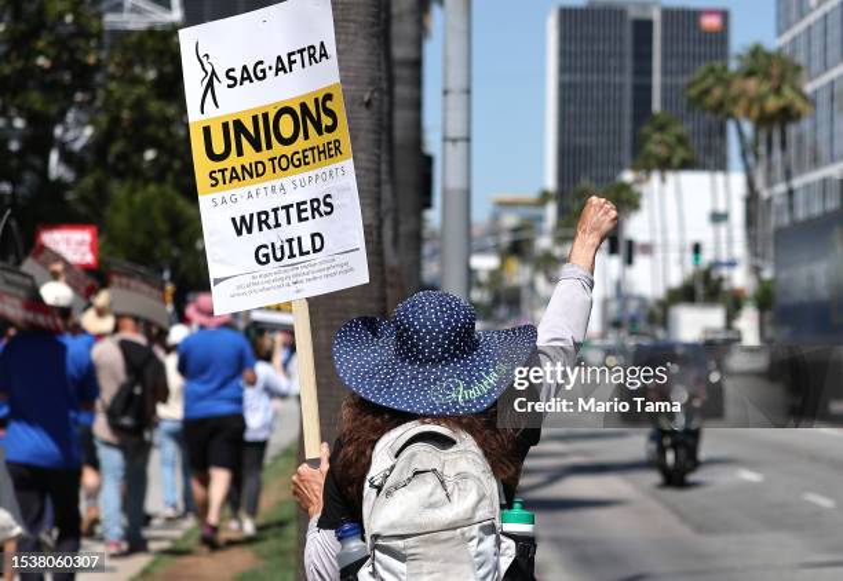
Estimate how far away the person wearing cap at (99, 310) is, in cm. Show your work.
Edges: (100, 289), (100, 337)
Physical size ≈ 36.5 cm
Apparent size = 337 − 289 = 48 px
Focal length ≈ 1800 px
Depth = focal length × physical size ÷ apparent size = 1800 × 36.5 ÷ 48 = 1368.8 cm
